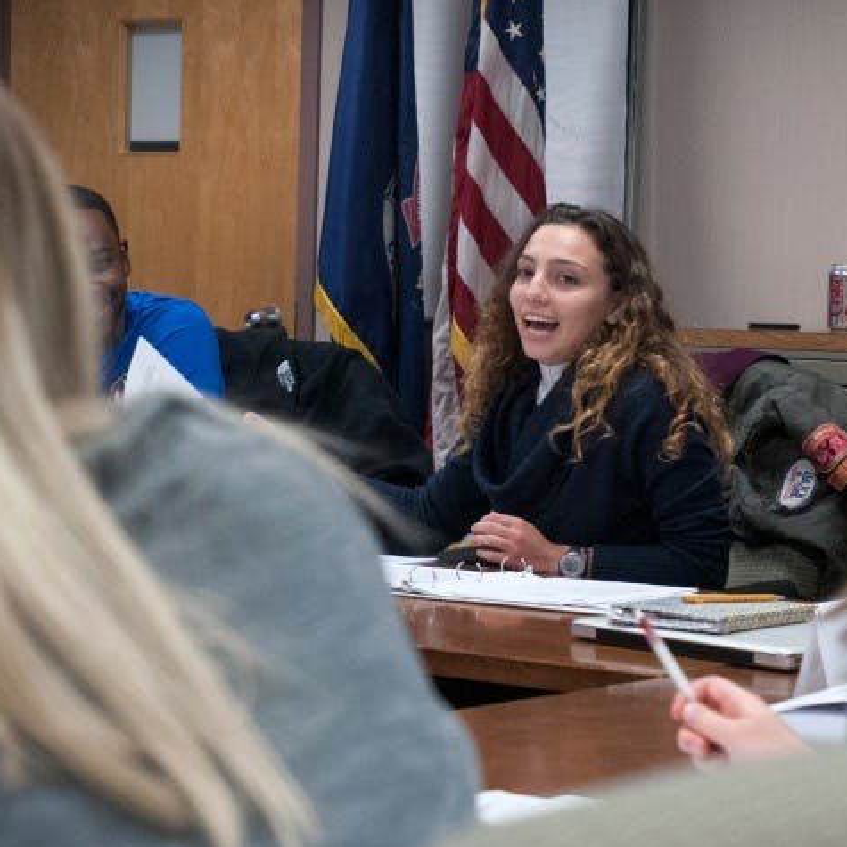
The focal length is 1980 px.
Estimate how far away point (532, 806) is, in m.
1.506
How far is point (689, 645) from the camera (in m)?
2.371
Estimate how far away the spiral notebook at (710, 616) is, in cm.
249.4
